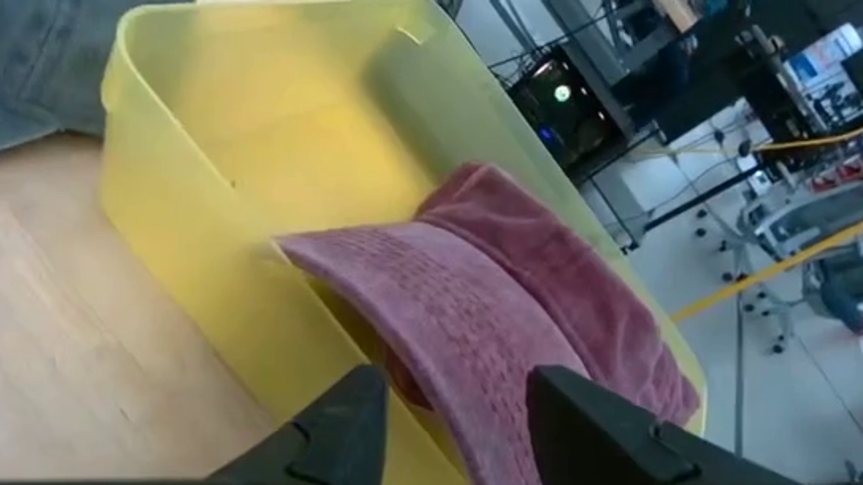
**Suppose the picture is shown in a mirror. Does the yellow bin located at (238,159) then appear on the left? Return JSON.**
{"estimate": "no"}

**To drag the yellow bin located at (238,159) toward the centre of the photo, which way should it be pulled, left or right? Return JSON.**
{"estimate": "right"}

